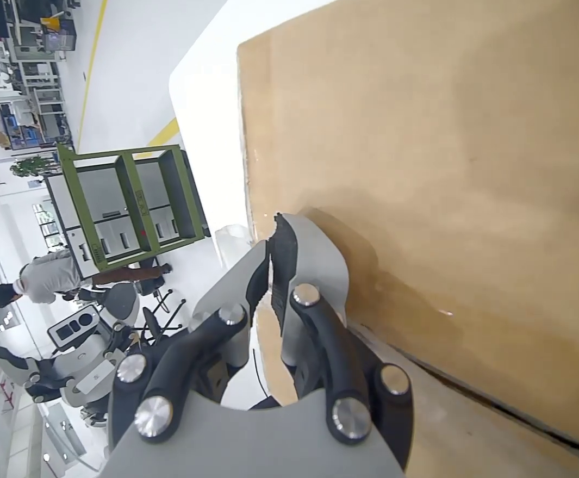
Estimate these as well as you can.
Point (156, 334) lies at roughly 2.5 m from the camera.
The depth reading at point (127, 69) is 1.9 m.
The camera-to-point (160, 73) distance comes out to 1.6 m.
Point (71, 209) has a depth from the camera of 1.4 m.
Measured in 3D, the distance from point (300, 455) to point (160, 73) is 2.1 m.
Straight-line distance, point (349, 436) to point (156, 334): 3.0 m.
